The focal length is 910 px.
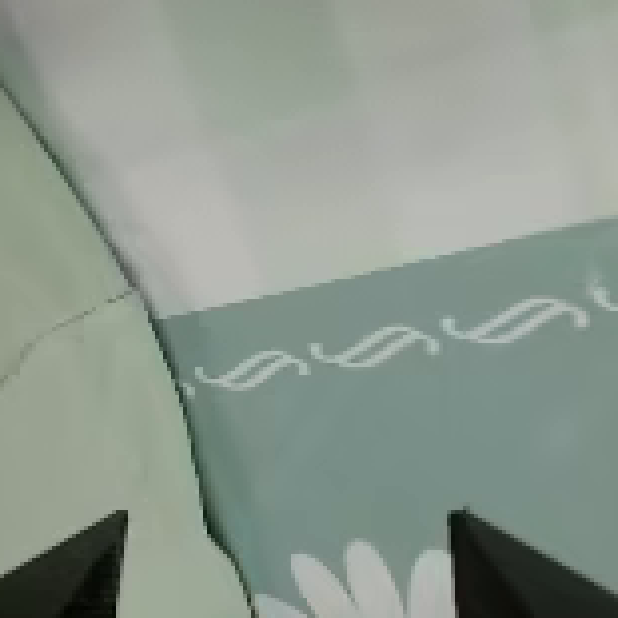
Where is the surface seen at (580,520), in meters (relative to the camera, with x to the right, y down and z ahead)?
(0.072, 0.056, 0.242)

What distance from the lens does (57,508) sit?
0.308 meters

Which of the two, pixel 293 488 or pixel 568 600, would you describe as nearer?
pixel 568 600

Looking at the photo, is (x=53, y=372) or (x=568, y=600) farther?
(x=53, y=372)

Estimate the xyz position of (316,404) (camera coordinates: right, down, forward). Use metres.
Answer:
(0.002, 0.027, 0.260)

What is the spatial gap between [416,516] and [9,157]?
157 millimetres

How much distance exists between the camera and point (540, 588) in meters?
0.153

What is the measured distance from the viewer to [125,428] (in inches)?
11.30

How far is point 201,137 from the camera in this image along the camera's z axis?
247 millimetres

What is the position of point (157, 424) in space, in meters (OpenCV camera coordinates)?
(-0.047, 0.036, 0.282)

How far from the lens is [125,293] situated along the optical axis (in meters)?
0.271

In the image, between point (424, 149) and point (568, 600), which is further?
point (424, 149)

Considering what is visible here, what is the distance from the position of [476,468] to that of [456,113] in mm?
94

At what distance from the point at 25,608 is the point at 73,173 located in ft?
0.499

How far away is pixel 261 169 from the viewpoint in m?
0.244

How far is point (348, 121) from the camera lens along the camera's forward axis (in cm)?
23.4

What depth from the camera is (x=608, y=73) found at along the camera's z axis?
21.2cm

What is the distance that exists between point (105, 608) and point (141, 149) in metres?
0.130

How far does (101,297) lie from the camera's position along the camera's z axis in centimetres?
27.4

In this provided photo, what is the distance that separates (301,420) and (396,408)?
0.030 metres

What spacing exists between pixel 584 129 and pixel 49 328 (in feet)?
0.548
